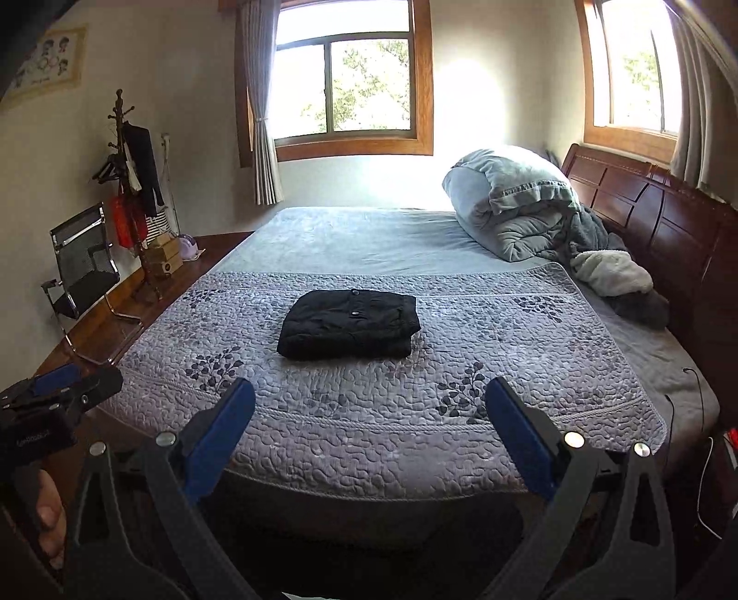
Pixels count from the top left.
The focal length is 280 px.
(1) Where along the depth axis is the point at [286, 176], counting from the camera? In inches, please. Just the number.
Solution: 89.2
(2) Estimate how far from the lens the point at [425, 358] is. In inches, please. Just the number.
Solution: 26.1
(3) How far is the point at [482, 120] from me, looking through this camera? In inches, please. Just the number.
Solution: 74.5
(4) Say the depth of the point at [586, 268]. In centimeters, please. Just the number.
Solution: 86.9
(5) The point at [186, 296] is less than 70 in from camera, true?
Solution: Yes.
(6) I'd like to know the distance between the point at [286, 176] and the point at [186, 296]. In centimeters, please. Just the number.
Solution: 171.5
